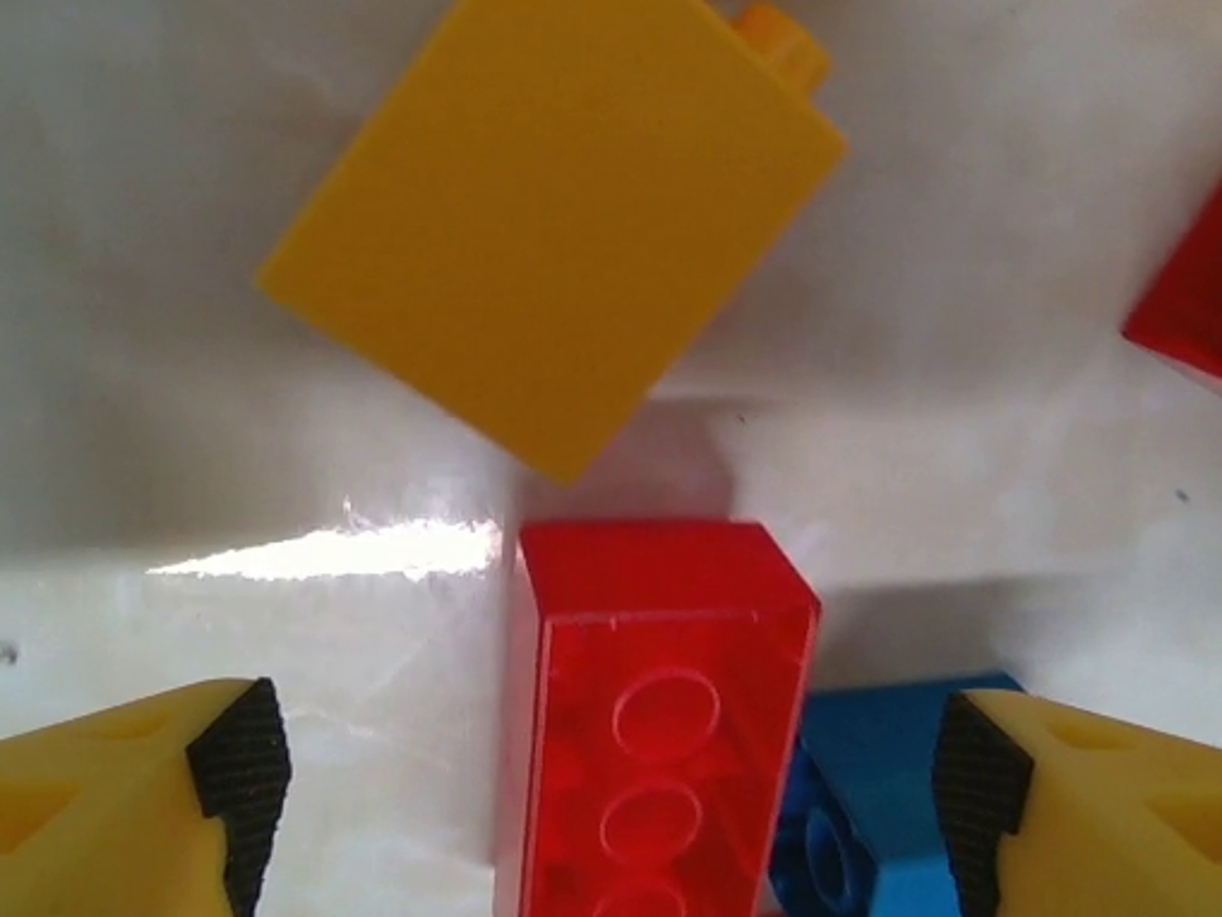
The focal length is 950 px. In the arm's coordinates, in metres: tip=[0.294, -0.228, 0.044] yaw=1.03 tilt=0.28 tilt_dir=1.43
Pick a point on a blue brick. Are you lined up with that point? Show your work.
Blue brick: at (872, 838)
Spot straight below the gripper: (589, 674)
Error right in the image: about 0.036 m
Error up in the image: about -0.029 m
Image right, in the arm's axes = (cos(yaw), sin(yaw)) = (cos(1.03), sin(1.03)) = (0.515, 0.857)
Image up, in the arm's axes = (-sin(yaw), cos(yaw)) = (-0.857, 0.515)
Move = error right * image right + error up * image up = 0.036 * (0.515, 0.857) + (-0.029) * (-0.857, 0.515) = (0.043, 0.016) m
Target = tip + move = (0.294, -0.228) + (0.043, 0.016) = (0.337, -0.212) m
Length of the move = sqrt(0.043^2 + 0.016^2) = 0.046 m
Lined up (within 0.02 m)? 0.046 >= 0.02, so no
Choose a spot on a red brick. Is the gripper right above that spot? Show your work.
Red brick: at (656, 752)
Spot straight below the gripper: (589, 674)
Error right in the image: about 0.008 m
Error up in the image: about -0.013 m
Image right, in the arm's axes = (cos(yaw), sin(yaw)) = (cos(1.03), sin(1.03)) = (0.515, 0.857)
Image up, in the arm's axes = (-sin(yaw), cos(yaw)) = (-0.857, 0.515)
Move = error right * image right + error up * image up = 0.008 * (0.515, 0.857) + (-0.013) * (-0.857, 0.515) = (0.015, 0.000) m
Target = tip + move = (0.294, -0.228) + (0.015, 0.000) = (0.309, -0.228) m
Length of the move = sqrt(0.015^2 + 0.000^2) = 0.015 m
Lined up (within 0.02 m)? 0.015 < 0.02, so yes
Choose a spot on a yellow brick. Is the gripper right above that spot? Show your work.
Yellow brick: at (550, 164)
Spot straight below the gripper: (589, 674)
Error right in the image: about -0.005 m
Error up in the image: about 0.055 m
Image right, in the arm's axes = (cos(yaw), sin(yaw)) = (cos(1.03), sin(1.03)) = (0.515, 0.857)
Image up, in the arm's axes = (-sin(yaw), cos(yaw)) = (-0.857, 0.515)
Move = error right * image right + error up * image up = -0.005 * (0.515, 0.857) + 0.055 * (-0.857, 0.515) = (-0.050, 0.024) m
Target = tip + move = (0.294, -0.228) + (-0.050, 0.024) = (0.244, -0.204) m
Length of the move = sqrt((-0.050)^2 + 0.024^2) = 0.055 m
Lined up (within 0.02 m)? 0.055 >= 0.02, so no
